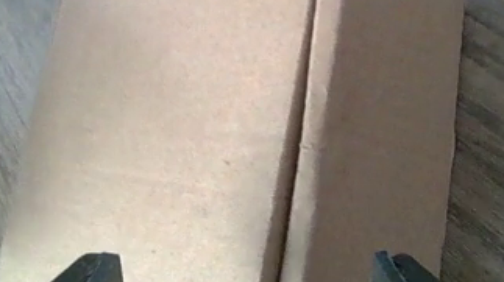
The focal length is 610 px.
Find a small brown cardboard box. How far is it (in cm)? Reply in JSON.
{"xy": [244, 117], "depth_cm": 12.7}
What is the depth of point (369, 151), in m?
0.129
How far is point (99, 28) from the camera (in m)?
0.175
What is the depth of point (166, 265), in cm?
13.1
